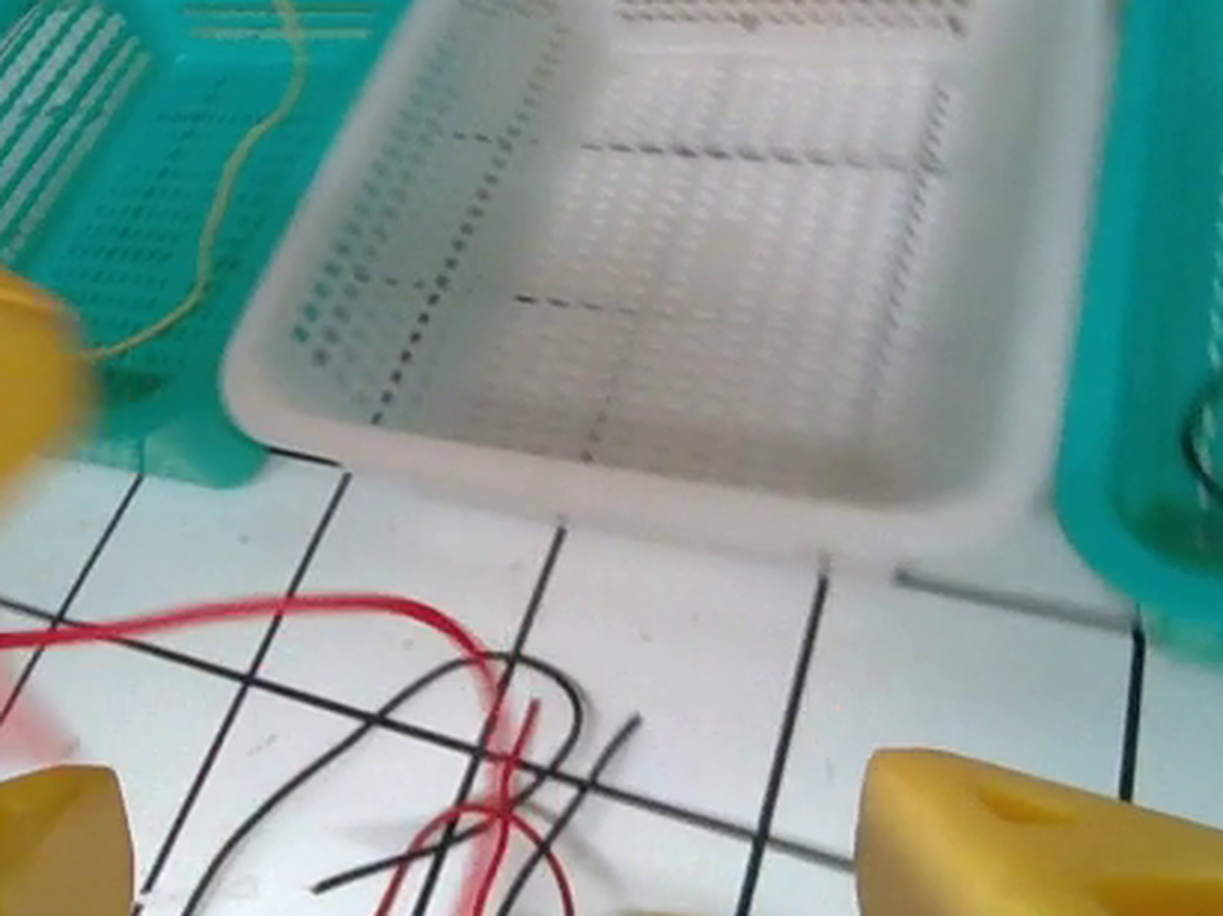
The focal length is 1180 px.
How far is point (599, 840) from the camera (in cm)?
38.5
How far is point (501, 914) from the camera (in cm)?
37.7
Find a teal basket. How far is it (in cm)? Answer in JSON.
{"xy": [61, 138], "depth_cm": 65.6}
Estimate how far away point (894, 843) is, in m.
0.085
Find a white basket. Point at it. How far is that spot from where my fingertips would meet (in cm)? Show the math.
Where the fingertips would meet: at (486, 823), depth: about 9.3 cm
White basket: at (682, 242), depth: about 52.4 cm
Ahead = object depth - fingertip depth = 52.4 - 9.3 = 43.1 cm
Right of the fingertips: about 9.7 cm
Down from the fingertips: about -10.0 cm
Total distance = sqrt(ahead^2 + right^2 + down^2) = sqrt(43.1^2 + 9.7^2 + (-10.0)^2) = 45.3 cm
